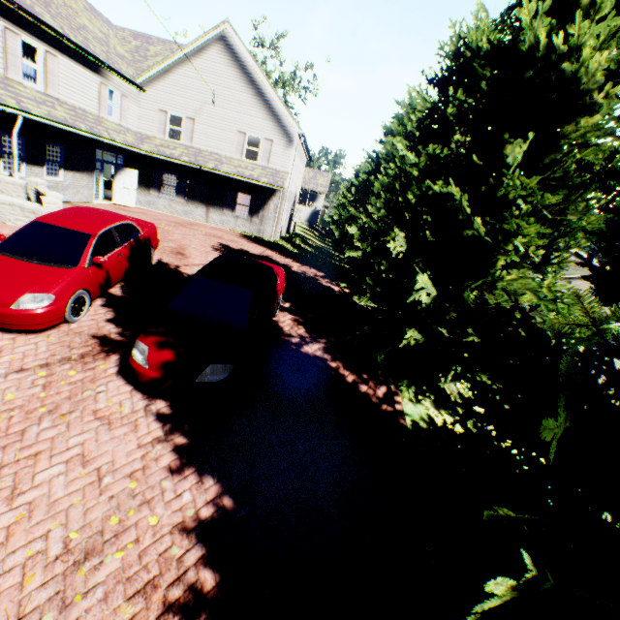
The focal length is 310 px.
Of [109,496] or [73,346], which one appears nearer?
[109,496]

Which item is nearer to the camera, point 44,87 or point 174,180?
point 44,87

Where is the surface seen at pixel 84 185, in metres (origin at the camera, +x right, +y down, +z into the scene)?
(-12.09, -6.68, 16.64)

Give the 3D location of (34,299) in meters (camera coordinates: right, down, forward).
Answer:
(-5.08, -0.19, 5.71)

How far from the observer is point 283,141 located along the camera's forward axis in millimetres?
19547

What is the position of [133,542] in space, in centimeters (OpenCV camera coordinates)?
(-202, 267, 355)

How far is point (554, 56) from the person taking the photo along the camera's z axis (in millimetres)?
5055

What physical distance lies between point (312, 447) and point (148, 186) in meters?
21.6

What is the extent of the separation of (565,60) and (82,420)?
9.60m

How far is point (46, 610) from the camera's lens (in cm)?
294

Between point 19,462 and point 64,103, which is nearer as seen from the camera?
point 19,462

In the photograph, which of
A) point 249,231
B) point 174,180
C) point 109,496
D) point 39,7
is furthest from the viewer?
point 174,180

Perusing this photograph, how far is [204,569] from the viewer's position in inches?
138

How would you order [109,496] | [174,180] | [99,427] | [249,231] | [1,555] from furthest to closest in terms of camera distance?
[174,180]
[249,231]
[99,427]
[109,496]
[1,555]

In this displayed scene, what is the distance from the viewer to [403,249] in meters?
11.5

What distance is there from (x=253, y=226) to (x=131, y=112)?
964 centimetres

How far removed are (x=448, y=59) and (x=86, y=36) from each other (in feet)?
57.2

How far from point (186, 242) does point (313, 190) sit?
55.3m

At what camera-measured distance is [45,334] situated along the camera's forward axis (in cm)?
604

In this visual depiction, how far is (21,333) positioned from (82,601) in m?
4.97

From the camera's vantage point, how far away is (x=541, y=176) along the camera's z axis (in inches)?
238

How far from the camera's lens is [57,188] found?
15.0 m

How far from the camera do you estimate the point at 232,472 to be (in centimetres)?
455
